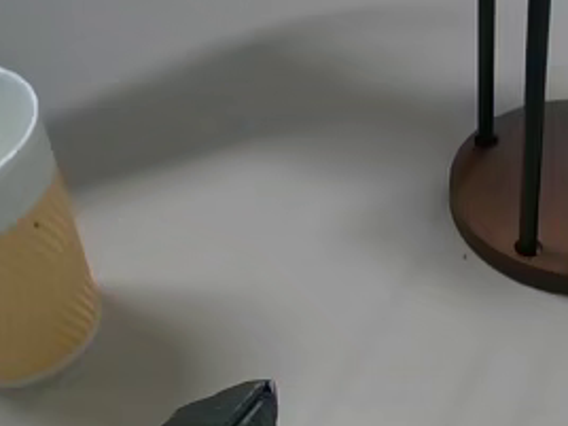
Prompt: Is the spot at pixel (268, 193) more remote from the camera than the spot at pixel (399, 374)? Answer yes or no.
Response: Yes

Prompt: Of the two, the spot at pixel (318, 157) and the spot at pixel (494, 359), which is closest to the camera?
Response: I'd say the spot at pixel (494, 359).

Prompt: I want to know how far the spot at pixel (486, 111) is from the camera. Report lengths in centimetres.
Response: Maybe 32.9 cm.

